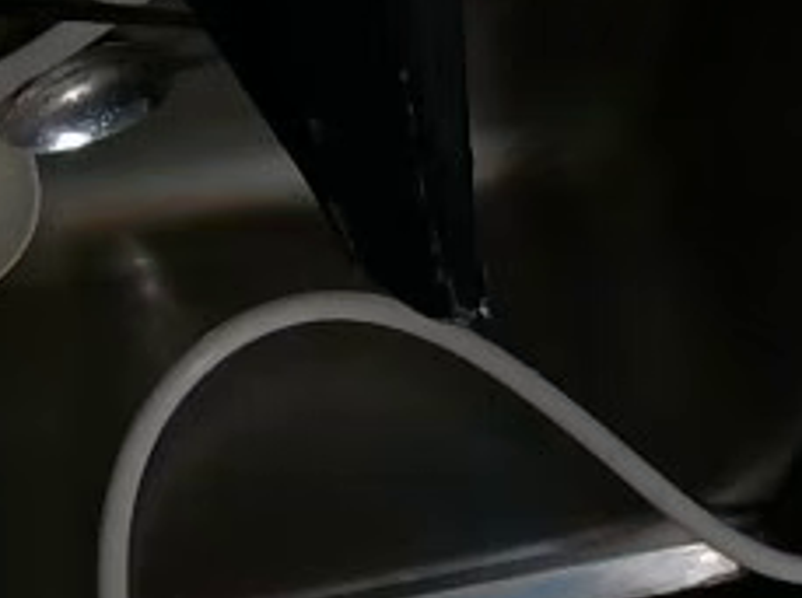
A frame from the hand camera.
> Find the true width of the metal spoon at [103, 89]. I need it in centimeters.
Best guess: 3.1cm.
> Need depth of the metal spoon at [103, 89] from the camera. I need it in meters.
Its depth is about 0.509m.
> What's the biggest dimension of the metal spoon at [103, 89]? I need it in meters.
About 0.074m, I think.
